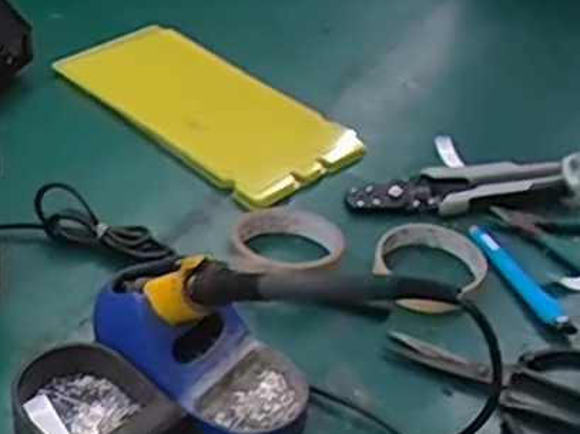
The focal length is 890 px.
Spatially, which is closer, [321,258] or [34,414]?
[34,414]

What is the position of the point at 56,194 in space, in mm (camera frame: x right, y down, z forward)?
(-172, -17, 654)

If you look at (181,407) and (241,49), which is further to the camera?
(241,49)

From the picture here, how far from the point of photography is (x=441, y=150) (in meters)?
0.786

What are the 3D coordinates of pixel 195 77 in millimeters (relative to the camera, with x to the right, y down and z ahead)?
(-92, -136, 869)

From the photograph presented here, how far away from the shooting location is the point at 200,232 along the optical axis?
27.22 inches

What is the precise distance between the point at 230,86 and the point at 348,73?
117 mm

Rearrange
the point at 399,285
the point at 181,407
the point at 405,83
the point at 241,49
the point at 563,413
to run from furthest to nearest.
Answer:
the point at 241,49, the point at 405,83, the point at 563,413, the point at 181,407, the point at 399,285

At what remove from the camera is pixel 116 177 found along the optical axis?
750 mm

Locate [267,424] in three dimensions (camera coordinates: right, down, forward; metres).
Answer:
(-0.014, 0.127, 0.546)

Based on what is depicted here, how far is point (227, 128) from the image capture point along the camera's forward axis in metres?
0.857

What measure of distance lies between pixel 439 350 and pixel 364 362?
0.054 meters

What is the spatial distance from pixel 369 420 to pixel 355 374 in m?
0.042

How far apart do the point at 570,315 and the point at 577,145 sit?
47.7cm

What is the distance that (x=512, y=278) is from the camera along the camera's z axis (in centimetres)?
67.3

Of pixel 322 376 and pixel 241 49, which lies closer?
pixel 322 376

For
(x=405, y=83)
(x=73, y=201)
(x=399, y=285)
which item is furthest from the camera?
(x=405, y=83)

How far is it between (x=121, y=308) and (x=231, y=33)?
49.9 cm

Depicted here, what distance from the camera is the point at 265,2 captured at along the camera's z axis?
0.973 metres

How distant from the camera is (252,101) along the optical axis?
0.832 meters

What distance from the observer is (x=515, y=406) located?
1.912 feet

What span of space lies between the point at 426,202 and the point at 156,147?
0.236 metres

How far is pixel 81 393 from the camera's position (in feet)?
1.833
